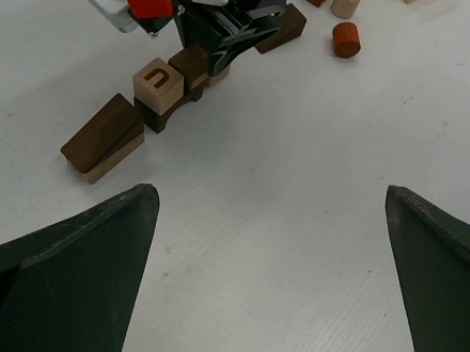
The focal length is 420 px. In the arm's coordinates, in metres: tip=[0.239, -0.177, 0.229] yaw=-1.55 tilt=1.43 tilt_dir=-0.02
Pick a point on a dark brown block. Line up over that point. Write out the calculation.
Dark brown block: at (294, 21)
Spot straight below the gripper: (210, 305)
Gap right in the picture ≈ 0.061 m
Gap up in the picture ≈ 0.296 m
Picture right, in the arm's axes = (cos(yaw), sin(yaw)) = (cos(-1.55), sin(-1.55)) = (0.021, -1.000)
Picture up, in the arm's axes = (-sin(yaw), cos(yaw)) = (1.000, 0.021)
Move = gap right × picture right + gap up × picture up = 0.061 × (0.021, -1.000) + 0.296 × (1.000, 0.021) = (0.297, -0.055) m
Target = tip + move = (0.239, -0.177) + (0.297, -0.055) = (0.536, -0.232) m
Length of the move = √(0.297² + (-0.055)²) = 0.302 m
Already lined up (within 0.02 m)? 0.302 ≥ 0.02, so no
